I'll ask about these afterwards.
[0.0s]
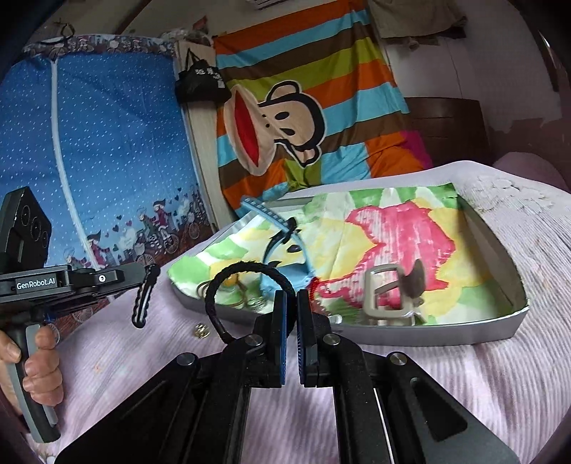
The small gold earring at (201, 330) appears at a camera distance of 18 centimetres.
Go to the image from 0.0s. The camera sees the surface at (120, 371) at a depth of 13 centimetres.
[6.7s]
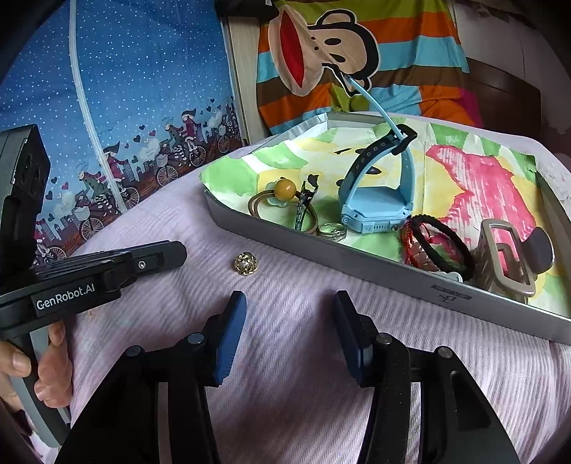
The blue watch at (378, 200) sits 14 centimetres from the camera.
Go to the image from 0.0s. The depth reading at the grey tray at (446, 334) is 10 centimetres.
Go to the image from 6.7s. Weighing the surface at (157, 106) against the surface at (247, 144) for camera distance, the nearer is the surface at (157, 106).
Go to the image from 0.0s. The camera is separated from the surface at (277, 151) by 122 centimetres.
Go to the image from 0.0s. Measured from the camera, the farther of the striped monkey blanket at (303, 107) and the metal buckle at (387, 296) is the striped monkey blanket.
